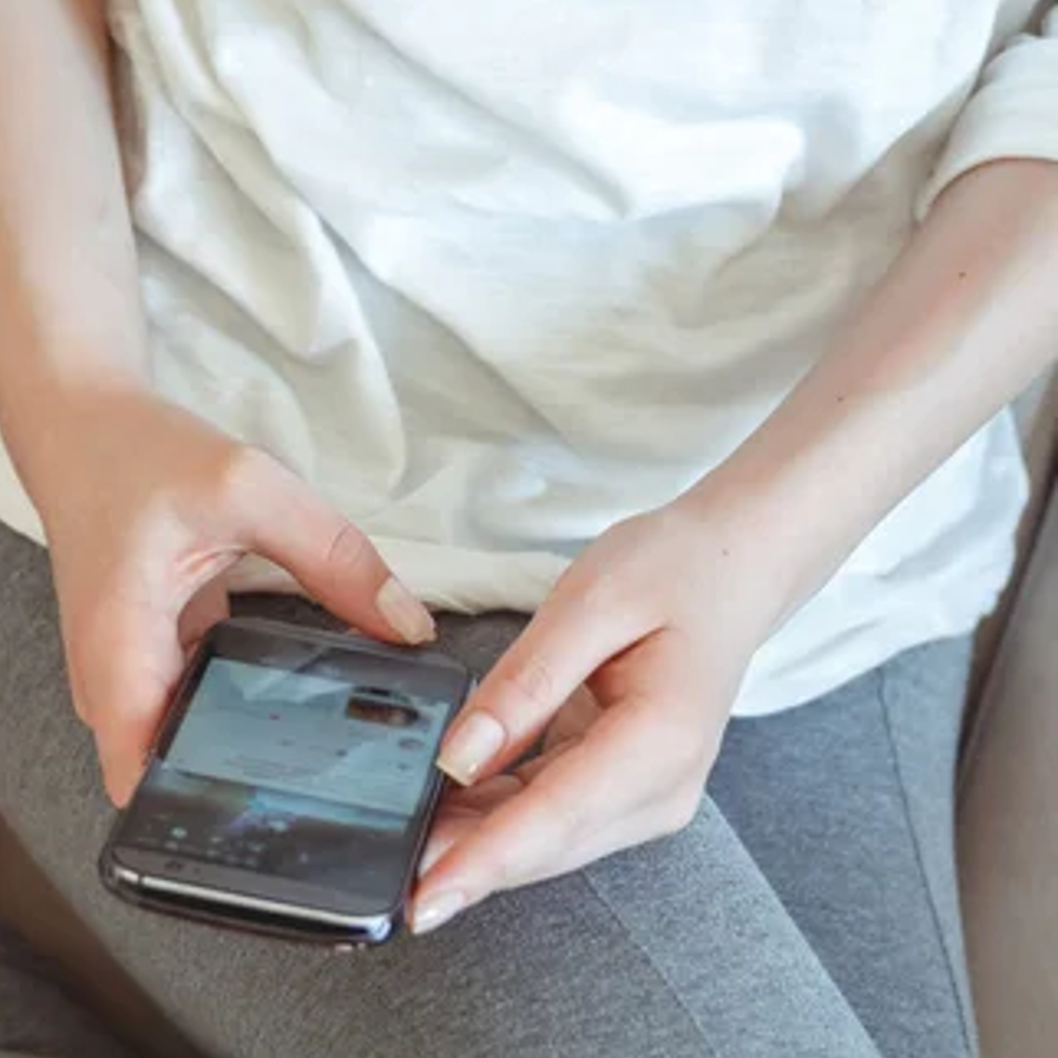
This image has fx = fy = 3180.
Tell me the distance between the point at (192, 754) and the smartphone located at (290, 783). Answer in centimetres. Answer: 3.2 cm.
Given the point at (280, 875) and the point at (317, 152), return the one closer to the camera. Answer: The point at (280, 875).
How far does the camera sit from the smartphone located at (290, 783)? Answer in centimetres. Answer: 95.4 cm.
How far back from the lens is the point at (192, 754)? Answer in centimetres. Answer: 96.1 cm.
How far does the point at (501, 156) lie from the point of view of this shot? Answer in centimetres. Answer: 106.5 cm.
